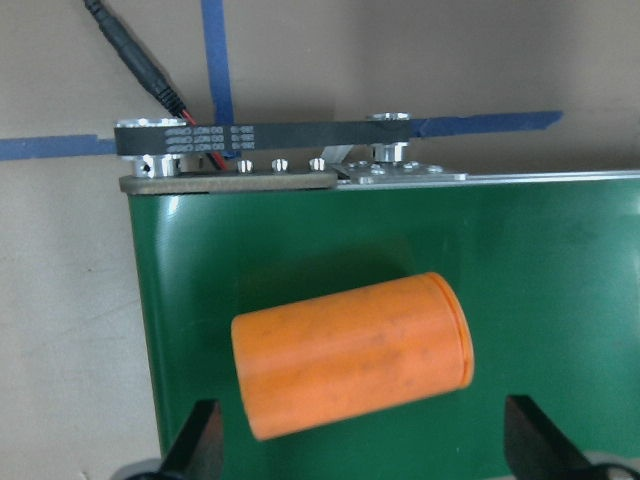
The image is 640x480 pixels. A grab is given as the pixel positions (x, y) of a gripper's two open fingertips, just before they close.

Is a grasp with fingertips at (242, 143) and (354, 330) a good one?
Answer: No

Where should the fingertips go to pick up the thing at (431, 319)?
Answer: [[335, 233], [359, 425]]

